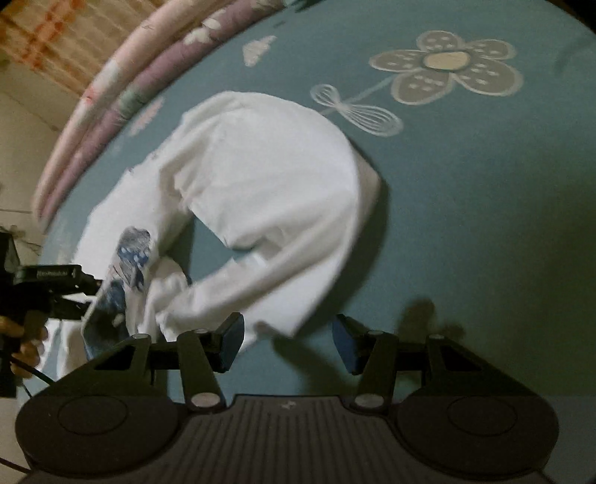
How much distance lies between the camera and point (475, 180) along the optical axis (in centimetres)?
13.9

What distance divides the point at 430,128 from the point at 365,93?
0.08 m

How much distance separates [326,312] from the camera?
162 mm

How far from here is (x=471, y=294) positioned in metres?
0.12

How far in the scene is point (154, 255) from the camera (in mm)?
230

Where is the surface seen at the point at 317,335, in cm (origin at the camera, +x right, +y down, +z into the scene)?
(1.8, 4.7, 16.0)

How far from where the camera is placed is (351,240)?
0.15 metres

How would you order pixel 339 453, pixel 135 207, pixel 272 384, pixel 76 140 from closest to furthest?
pixel 339 453 < pixel 272 384 < pixel 135 207 < pixel 76 140

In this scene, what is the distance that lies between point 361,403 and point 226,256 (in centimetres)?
18.6

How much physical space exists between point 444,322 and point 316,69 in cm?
30.6

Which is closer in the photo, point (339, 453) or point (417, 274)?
point (339, 453)

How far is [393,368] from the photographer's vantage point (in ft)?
0.23

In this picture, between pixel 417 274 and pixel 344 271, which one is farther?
pixel 344 271

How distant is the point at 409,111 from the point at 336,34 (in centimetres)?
23.2

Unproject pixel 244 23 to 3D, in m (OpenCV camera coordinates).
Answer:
(-0.110, -0.606, 0.531)

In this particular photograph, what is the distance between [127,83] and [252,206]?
812mm

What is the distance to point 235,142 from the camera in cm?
27.6

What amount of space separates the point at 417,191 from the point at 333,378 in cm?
12.4

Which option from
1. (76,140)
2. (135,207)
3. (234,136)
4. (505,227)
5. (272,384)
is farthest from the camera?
(76,140)

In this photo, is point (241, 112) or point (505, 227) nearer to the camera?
point (505, 227)

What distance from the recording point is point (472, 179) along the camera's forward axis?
141 mm

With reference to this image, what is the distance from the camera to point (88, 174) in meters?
0.81

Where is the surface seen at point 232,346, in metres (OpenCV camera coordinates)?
(-0.023, 0.038, 0.112)
